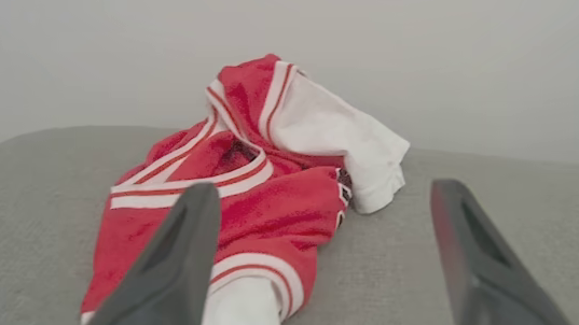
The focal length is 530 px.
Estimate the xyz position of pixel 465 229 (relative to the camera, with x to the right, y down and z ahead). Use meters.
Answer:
(0.028, 0.011, 0.085)

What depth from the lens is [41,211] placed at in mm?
406

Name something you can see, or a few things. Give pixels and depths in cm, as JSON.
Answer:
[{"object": "garment", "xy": [249, 210], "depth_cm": 32.2}]

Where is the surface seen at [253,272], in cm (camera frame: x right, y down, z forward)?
(-1.6, 5.3, 26.8)

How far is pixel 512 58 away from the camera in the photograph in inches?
24.67

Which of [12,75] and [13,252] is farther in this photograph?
[12,75]

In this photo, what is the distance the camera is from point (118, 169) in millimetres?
460

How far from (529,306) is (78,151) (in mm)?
485

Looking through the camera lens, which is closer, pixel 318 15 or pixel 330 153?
pixel 330 153

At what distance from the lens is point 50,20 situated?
647 mm

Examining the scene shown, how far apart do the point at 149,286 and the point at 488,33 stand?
618 millimetres

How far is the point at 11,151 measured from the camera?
51.2 cm

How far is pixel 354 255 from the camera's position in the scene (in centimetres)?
34.3

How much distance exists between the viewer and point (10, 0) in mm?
638

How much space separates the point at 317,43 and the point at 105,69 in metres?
0.267

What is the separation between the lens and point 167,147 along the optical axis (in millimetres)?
407

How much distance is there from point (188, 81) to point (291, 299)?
0.451 metres

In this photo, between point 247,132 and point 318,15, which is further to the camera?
point 318,15
